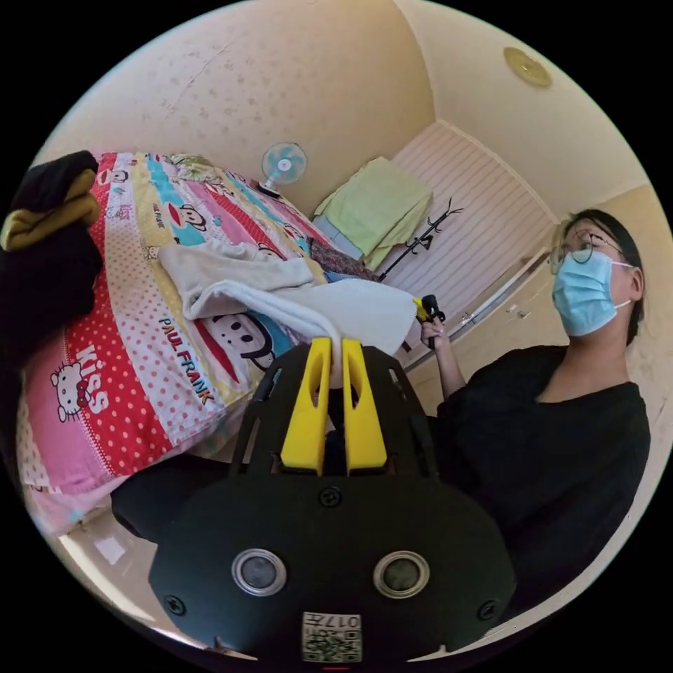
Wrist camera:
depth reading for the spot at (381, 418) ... 8 centimeters
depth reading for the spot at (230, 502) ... 4 centimeters
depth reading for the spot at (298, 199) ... 208 centimeters
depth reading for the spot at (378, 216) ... 223 centimeters
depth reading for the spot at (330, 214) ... 240 centimeters
